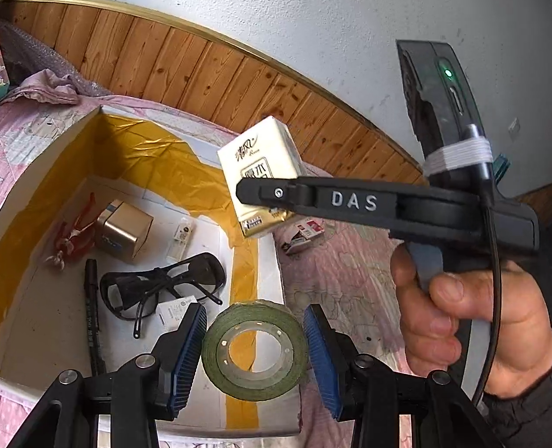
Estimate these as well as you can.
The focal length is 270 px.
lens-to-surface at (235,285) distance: 11.3in.
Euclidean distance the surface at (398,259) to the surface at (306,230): 15.0in.
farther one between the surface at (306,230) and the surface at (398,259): The surface at (306,230).
